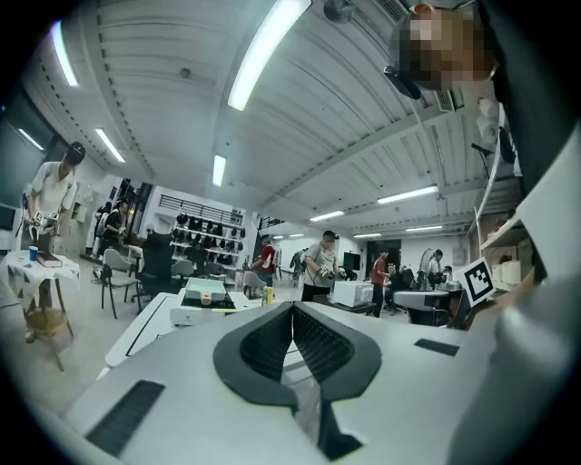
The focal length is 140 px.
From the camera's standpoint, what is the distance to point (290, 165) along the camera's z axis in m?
2.742

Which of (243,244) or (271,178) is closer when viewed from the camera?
(271,178)

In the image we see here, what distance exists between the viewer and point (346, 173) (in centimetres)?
265.4

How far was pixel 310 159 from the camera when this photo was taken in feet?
8.132

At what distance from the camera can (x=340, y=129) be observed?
66.75 inches

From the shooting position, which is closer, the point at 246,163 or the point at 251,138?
the point at 251,138

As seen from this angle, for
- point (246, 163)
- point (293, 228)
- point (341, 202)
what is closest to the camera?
point (246, 163)

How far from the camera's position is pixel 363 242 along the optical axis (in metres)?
5.212

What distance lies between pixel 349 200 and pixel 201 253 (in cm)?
436.5

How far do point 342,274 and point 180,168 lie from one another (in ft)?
14.331

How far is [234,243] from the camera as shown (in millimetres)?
4087

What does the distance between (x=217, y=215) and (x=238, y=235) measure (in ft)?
3.061

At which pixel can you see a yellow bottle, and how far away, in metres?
[269,295], 0.724 metres

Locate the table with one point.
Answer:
(150,322)

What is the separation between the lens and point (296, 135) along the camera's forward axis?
1.946m

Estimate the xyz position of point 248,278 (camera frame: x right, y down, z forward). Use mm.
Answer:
(-766, 768, 2215)

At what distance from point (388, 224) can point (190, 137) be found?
624.5cm

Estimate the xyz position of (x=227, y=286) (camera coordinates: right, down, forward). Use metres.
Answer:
(-1.908, 1.543, 3.611)

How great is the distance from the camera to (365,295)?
1467 millimetres
